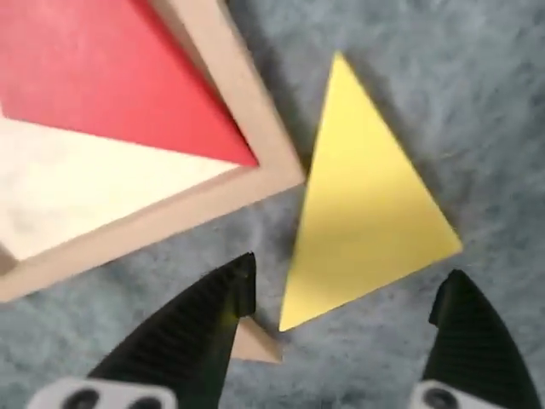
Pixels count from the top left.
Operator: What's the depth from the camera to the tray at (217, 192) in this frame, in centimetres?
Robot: 11.1 cm.
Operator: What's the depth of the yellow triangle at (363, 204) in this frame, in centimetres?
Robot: 11.1 cm.
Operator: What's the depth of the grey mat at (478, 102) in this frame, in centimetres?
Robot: 10.3 cm.
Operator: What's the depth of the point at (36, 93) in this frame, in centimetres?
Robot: 9.9 cm.
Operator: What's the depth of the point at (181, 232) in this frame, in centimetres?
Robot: 13.1 cm.
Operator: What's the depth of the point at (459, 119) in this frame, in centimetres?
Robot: 10.5 cm.
